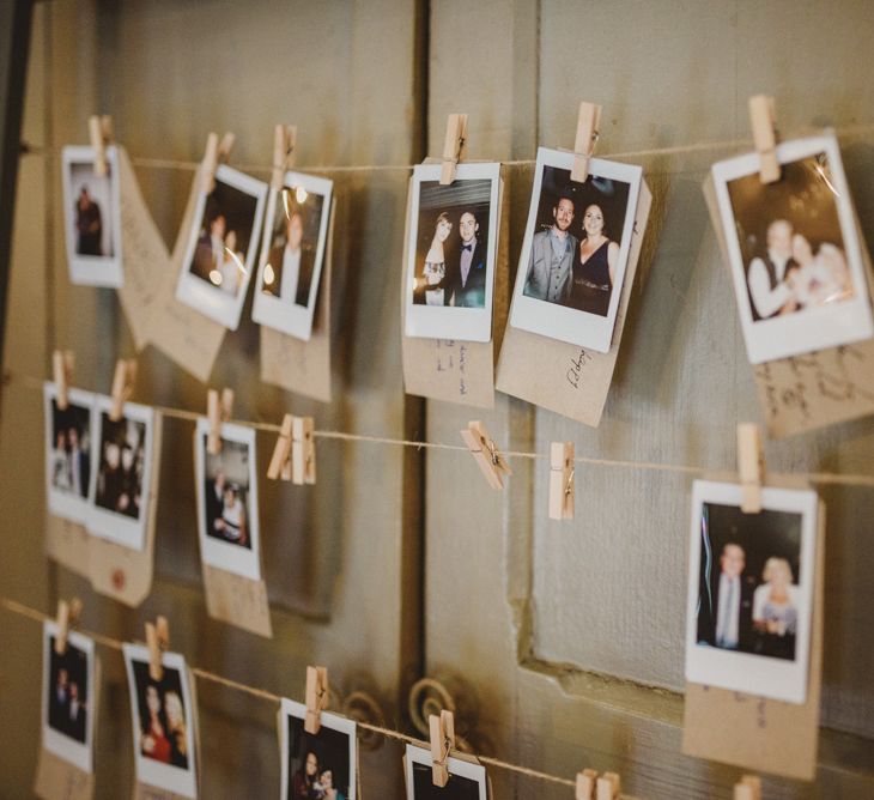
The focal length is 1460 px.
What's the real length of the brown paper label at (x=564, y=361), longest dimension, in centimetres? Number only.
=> 11.1
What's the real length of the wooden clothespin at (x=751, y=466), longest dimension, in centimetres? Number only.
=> 3.7
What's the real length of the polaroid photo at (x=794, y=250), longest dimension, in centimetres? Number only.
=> 8.6
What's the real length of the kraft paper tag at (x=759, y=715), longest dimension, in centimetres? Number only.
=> 11.4
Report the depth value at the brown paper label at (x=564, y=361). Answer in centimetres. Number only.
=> 67.1
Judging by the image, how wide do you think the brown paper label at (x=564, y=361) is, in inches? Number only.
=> 2.1
